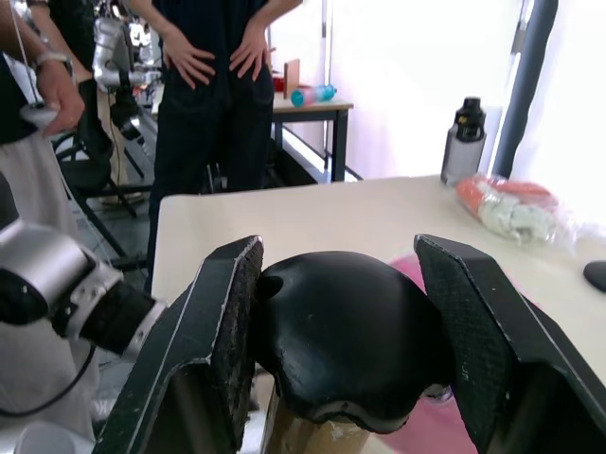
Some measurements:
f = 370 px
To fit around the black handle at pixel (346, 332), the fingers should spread 4.1 cm.
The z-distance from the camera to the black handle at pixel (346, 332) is 6.9 cm.
